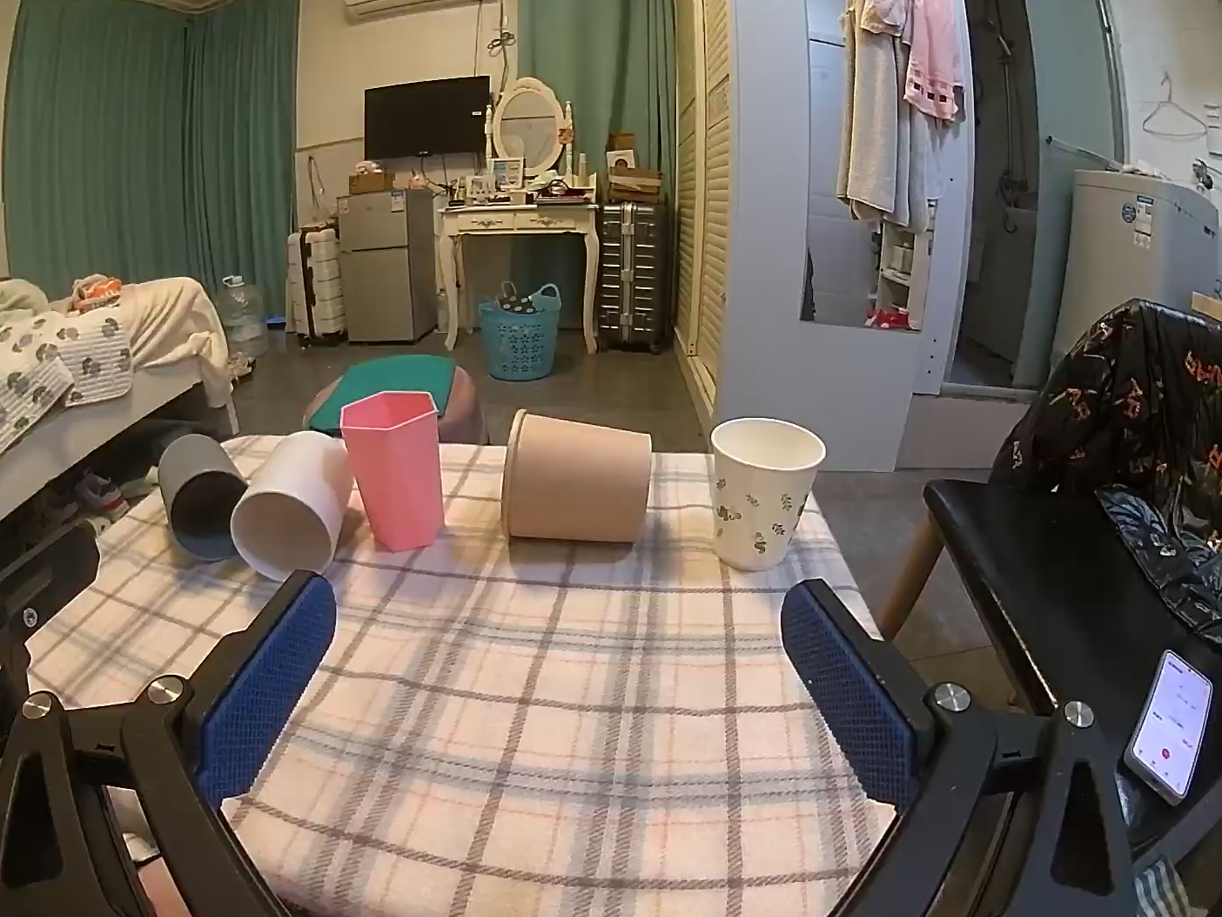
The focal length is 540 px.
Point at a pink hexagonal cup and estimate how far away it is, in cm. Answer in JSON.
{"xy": [409, 495], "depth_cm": 33.4}
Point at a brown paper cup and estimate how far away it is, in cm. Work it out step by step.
Position in the image: (573, 480)
Opposite edges: (505, 471), (647, 489)
Size in the image = √((647 − 505)² + (489 − 471)²) = 143 px
Real size ≈ 8.7 cm
Depth = focal length × real size / size in the image = 540 × 8.7 / 143 = 32.9 cm
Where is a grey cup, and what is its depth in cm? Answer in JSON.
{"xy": [186, 471], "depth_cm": 31.1}
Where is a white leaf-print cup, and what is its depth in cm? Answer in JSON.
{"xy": [742, 535], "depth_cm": 31.5}
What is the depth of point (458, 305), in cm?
271.2
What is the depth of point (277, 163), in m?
2.790
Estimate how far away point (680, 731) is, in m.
0.216
